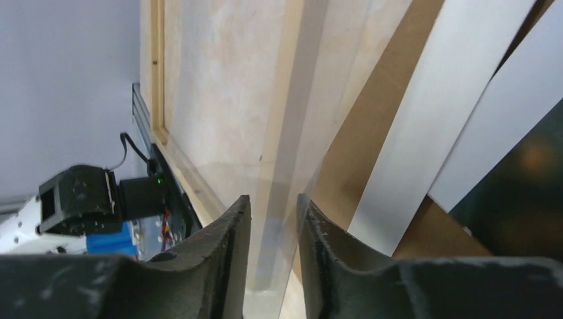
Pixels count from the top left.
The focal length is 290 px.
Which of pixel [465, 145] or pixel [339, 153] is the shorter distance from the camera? Pixel [465, 145].
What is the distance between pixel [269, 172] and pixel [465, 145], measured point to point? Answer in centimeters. 12.7 cm.
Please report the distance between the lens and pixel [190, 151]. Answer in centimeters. 35.1 cm.
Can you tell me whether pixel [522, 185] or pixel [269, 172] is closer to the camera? Pixel [522, 185].
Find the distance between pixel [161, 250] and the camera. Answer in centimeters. 48.5 cm.
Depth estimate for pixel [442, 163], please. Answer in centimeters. 10.1 cm.
